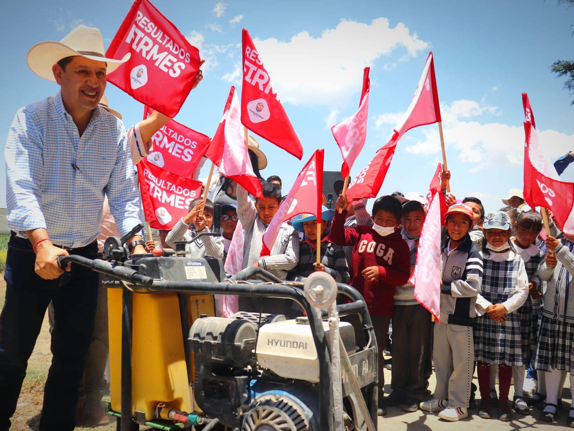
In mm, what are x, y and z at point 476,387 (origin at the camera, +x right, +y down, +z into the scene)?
(2037, 1849, 5011)

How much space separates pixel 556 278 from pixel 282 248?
2824 millimetres

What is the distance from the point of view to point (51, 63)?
2841 millimetres

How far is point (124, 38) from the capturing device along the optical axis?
4349mm

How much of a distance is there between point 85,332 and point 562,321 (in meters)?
4.37

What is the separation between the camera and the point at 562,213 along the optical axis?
449 cm

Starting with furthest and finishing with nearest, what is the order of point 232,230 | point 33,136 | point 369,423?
point 232,230, point 33,136, point 369,423

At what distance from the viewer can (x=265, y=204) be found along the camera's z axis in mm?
4888

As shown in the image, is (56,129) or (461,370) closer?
(56,129)

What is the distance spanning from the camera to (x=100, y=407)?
13.3 ft

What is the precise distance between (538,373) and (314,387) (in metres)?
4.01

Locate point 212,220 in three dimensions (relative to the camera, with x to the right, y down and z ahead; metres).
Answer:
(-0.96, 0.07, 5.96)

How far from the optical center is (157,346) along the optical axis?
2383mm

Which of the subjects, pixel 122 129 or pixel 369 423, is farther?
pixel 122 129

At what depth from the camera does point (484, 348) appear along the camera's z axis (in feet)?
15.2

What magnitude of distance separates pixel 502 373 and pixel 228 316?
2.75 metres

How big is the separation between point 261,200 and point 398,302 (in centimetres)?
178

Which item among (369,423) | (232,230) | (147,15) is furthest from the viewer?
(232,230)

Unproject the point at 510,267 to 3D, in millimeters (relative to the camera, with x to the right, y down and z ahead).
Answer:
(2234, 514, 4647)

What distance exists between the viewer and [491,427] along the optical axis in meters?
4.16

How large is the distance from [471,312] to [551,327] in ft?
3.13

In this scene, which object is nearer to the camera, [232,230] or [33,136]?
[33,136]

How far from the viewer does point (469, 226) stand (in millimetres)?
4715
